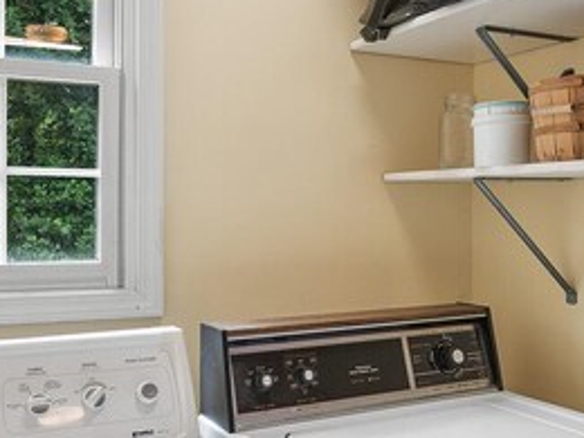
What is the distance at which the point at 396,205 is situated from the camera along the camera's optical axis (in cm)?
203

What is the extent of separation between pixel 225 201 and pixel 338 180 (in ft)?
1.12

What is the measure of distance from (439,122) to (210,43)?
74 centimetres

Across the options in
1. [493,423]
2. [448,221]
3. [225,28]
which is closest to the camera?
[493,423]

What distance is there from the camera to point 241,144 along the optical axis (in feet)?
5.86

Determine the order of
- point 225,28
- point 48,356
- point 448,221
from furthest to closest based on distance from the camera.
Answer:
point 448,221
point 225,28
point 48,356

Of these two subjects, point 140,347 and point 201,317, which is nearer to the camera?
point 140,347

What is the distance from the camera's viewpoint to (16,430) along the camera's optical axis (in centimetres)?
121

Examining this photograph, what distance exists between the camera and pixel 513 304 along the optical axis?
2.04 metres

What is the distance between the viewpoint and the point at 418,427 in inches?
56.8

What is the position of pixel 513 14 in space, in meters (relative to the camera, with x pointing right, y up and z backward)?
(0.48, 0.45, -1.64)

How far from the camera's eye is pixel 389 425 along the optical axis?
145 cm

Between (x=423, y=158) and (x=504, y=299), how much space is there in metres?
0.47

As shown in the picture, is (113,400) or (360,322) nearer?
(113,400)

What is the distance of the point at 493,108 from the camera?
1.63 m

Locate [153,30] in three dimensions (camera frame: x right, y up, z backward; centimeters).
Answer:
(-33, 44, -166)

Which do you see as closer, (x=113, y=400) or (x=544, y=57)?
(x=113, y=400)

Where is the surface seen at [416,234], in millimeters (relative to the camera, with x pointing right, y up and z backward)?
(351, -49, -2066)

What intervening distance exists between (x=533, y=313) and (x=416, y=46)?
789 millimetres

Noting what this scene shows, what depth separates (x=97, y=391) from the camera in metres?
1.29

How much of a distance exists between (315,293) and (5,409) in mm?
900

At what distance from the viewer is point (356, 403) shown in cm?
152

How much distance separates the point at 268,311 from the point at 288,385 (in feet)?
1.26
